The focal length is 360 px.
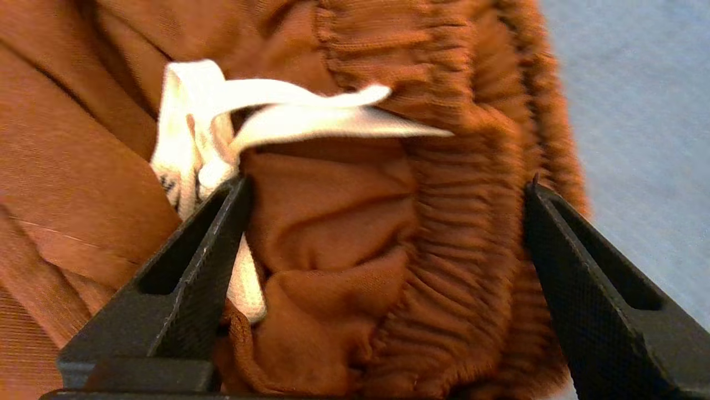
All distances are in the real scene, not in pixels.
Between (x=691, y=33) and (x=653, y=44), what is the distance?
0.87 inches

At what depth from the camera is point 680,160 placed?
0.580 feet

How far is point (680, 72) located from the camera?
0.177 meters

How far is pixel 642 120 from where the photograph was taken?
173 millimetres

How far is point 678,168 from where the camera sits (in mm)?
176

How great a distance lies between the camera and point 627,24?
0.170 metres

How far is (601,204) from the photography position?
0.552 feet

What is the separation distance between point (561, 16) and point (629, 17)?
3.4 centimetres

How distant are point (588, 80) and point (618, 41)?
2.5 centimetres

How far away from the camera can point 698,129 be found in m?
0.179

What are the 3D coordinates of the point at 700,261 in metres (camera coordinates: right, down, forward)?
(0.173, 0.029, 0.178)

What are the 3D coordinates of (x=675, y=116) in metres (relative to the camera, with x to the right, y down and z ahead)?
(0.160, -0.043, 0.177)

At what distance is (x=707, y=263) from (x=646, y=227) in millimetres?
41

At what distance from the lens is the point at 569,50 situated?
168 mm

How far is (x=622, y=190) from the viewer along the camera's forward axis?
0.558 feet

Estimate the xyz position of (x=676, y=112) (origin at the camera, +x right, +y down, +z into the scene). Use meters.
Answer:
(0.161, -0.045, 0.177)
